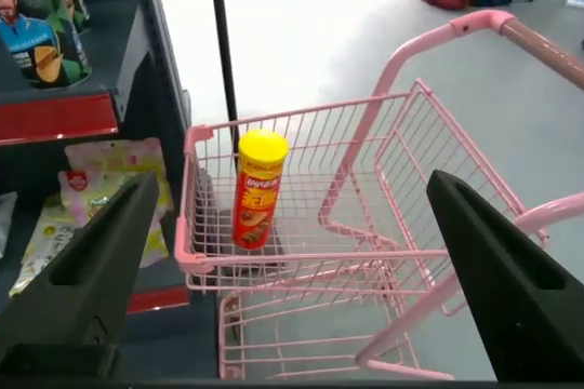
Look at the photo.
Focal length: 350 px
Does the yellow lid located at (264,146) fit in 10cm of space side to side? (Y/N) Answer: Y
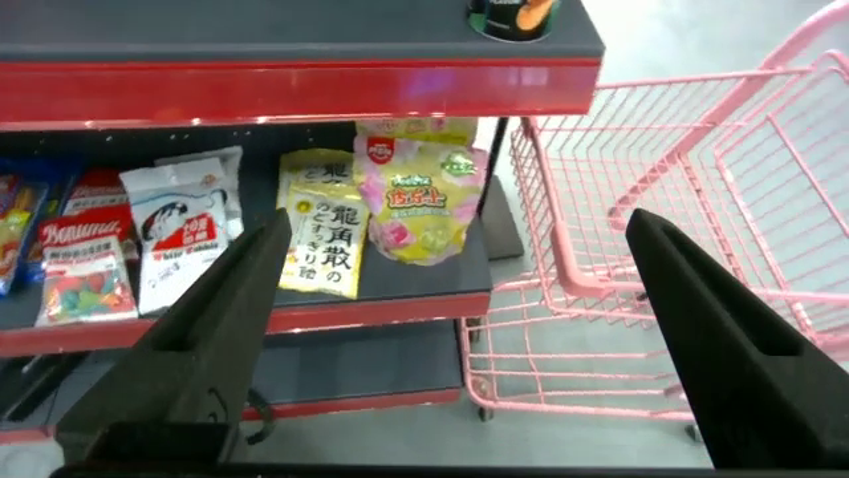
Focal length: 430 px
Does the green-yellow bag located at (425,193) fit in 40cm of space side to side? (Y/N) Answer: Y
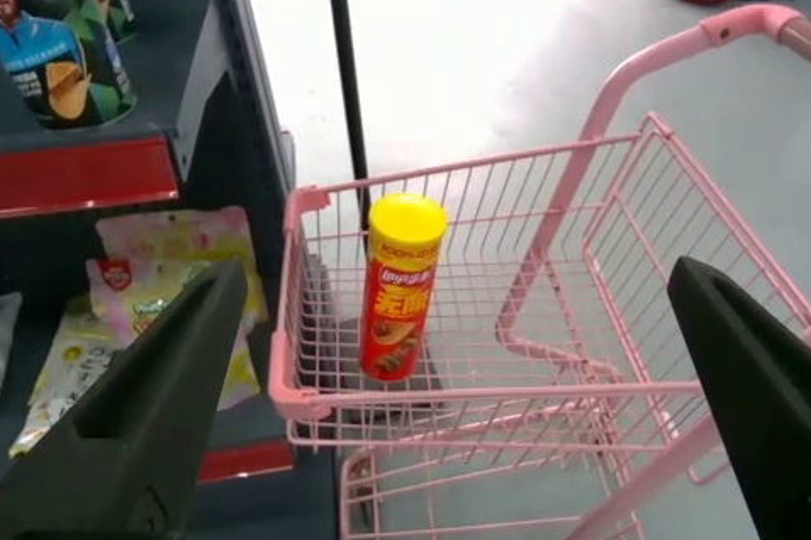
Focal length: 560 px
Does the red canister located at (401,287) fit in 8cm of space side to side? (Y/N) Answer: Y
